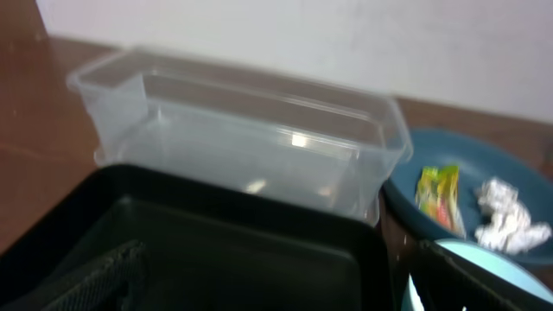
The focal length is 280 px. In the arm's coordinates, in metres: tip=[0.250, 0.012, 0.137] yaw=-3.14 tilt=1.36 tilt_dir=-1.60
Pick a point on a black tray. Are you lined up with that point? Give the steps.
Black tray: pixel (248, 253)
Going straight down, the gripper lands: below the image
Offset right in the image: about -0.005 m
Offset up in the image: about 0.090 m
Image right, in the arm's axes = (cos(yaw), sin(yaw)) = (cos(-3.14), sin(-3.14)) = (-1.000, -0.002)
Image up, in the arm's axes = (-sin(yaw), cos(yaw)) = (0.002, -1.000)
Move = offset right * image right + offset up * image up = -0.005 * (-1.000, -0.002) + 0.090 * (0.002, -1.000) = (0.005, -0.090) m
New position = tip + move = (0.250, 0.012) + (0.005, -0.090) = (0.255, -0.078) m
Distance to move = sqrt(0.005^2 + (-0.090)^2) = 0.090 m
Lined up (within 0.02 m)? 0.090 >= 0.02, so no
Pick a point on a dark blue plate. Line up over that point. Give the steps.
Dark blue plate: pixel (444, 148)
Going straight down, the gripper lands: below the image
Offset right in the image: about 0.251 m
Offset up in the image: about 0.260 m
Image right, in the arm's axes = (cos(yaw), sin(yaw)) = (cos(-3.14), sin(-3.14)) = (-1.000, -0.002)
Image up, in the arm's axes = (-sin(yaw), cos(yaw)) = (0.002, -1.000)
Move = offset right * image right + offset up * image up = 0.251 * (-1.000, -0.002) + 0.260 * (0.002, -1.000) = (-0.250, -0.261) m
New position = tip + move = (0.250, 0.012) + (-0.250, -0.261) = (0.000, -0.249) m
Distance to move = sqrt((-0.250)^2 + (-0.261)^2) = 0.361 m
Lined up before moving (within 0.02 m)? 0.361 >= 0.02, so no
